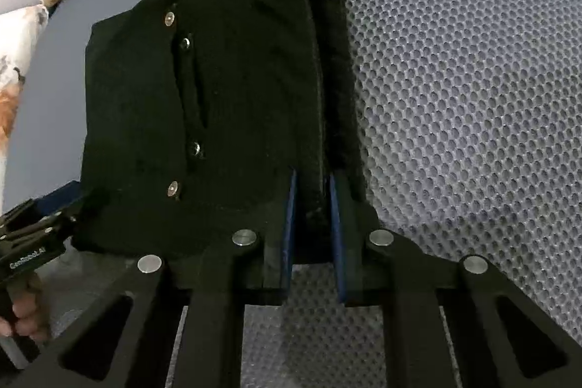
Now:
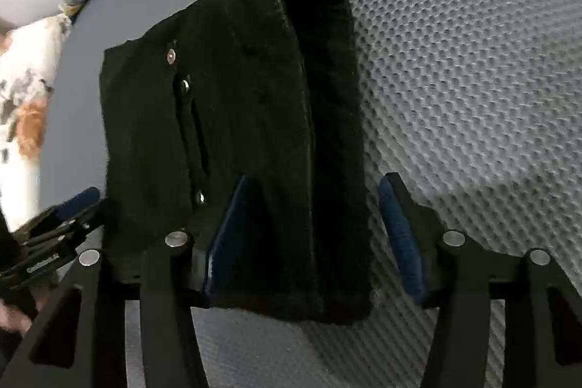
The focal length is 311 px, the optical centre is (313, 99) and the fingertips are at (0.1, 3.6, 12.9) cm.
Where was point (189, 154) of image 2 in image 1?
[186, 112]
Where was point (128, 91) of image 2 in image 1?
[117, 59]
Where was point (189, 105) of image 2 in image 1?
[189, 63]
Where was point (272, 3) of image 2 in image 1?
out of view
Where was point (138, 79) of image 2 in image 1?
[129, 47]
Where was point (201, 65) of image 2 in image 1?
[206, 24]
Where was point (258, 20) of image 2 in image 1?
out of view
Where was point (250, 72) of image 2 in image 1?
[263, 27]
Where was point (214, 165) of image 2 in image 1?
[216, 123]
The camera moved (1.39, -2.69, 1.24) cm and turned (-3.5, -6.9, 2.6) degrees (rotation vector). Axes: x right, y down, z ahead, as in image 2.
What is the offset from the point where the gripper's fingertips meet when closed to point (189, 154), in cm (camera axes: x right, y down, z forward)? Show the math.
Match in image 1: (186, 112)
Lens distortion: small
Without the rotation = (186, 112) rotated by (3.5, 6.9, -2.6) degrees = (228, 98)
Parallax in y = 98 - 154 = -56 px
Pixels from centre = 98 - 99 = -1 px
Depth = (focal length · move down - pixels from centre · move ahead) / parallax = (311 · (-2.69) - (-1) · 1.24) / (-56) = (-836.59 - (-1.24)) / (-56) = -835.35 / (-56) = 14.9 cm
Right of the camera ≈ -6.3 cm
Down from the camera ≈ 2.8 cm
From the fingertips = (right, down, depth) - fingertips = (-6.3, 2.8, 14.9) - (0.1, 3.6, 12.9) = (-6.4, -0.8, 2.0) cm
Would closing now pinch that exact spot? no
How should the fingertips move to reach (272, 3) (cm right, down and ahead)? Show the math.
Match in image 1: out of view, so can't triangulate
Depth ≈ 12.0 cm
Right of the camera ≈ -1.6 cm
Down from the camera ≈ -3.9 cm
From the fingertips = (right, down, depth) - fingertips = (-1.6, -3.9, 12.0) - (0.1, 3.6, 12.9) = (-1.7, -7.5, -0.9) cm
Would closing now pinch that exact spot? no
